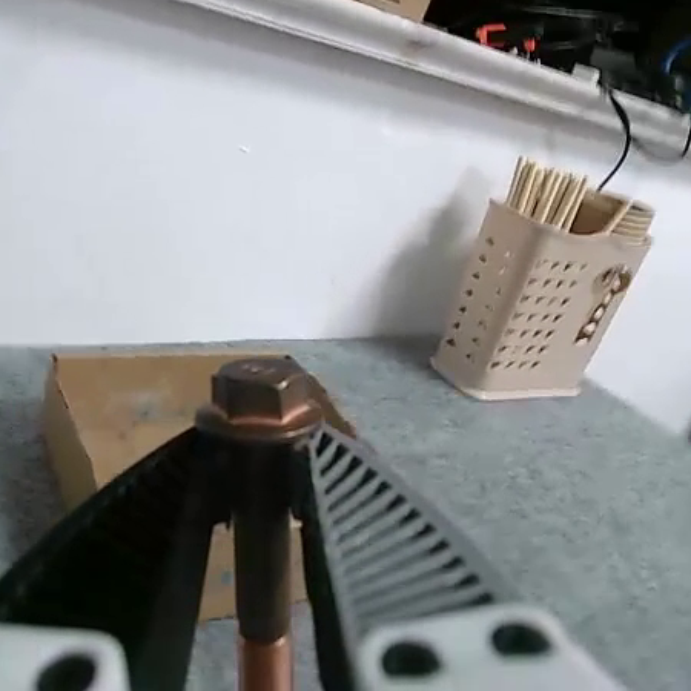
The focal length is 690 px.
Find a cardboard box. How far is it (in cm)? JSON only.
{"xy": [114, 406], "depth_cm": 42.0}
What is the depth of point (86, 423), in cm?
41.6
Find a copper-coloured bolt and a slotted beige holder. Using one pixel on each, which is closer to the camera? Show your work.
Copper-coloured bolt: at (260, 395), depth ≈ 11.7 cm
Slotted beige holder: at (539, 295), depth ≈ 58.2 cm
Compare the depths: 11.7 < 58.2
Closer: copper-coloured bolt
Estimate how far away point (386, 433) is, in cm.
52.3
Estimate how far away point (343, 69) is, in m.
0.525
